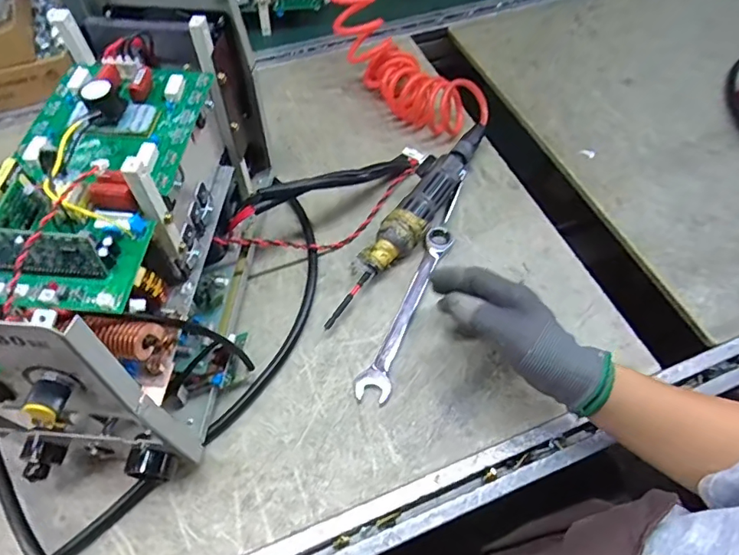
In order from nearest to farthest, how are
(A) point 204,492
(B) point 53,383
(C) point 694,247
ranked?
1. (B) point 53,383
2. (A) point 204,492
3. (C) point 694,247

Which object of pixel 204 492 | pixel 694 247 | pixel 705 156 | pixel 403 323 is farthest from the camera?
pixel 705 156

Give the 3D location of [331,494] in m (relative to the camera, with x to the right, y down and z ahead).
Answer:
(-0.033, 0.186, 0.436)

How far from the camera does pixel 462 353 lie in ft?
1.651

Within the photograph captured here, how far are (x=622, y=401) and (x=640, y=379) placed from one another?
2.3 cm

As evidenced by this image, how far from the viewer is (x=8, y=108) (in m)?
0.697

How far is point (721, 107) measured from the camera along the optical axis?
2.317ft

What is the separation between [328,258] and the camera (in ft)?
1.857

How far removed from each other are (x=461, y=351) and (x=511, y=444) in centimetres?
9.7

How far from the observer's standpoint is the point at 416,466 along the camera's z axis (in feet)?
1.478

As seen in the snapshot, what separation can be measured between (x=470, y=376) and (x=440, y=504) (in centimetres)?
11.9

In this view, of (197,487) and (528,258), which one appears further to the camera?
(528,258)

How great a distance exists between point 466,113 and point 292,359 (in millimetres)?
415

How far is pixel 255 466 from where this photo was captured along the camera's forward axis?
1.466ft

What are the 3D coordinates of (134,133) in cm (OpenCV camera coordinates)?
(-17.8, -10.9, 38.5)

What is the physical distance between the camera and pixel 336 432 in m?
0.464

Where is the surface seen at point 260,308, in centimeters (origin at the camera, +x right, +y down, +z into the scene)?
(-11.4, 3.2, 53.3)

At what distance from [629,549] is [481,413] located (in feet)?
0.653

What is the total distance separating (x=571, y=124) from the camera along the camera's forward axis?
70.4cm

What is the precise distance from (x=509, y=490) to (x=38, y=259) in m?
0.399

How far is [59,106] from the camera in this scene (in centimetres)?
40.8

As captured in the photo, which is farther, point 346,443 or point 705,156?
point 705,156

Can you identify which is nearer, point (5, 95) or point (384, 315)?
point (384, 315)
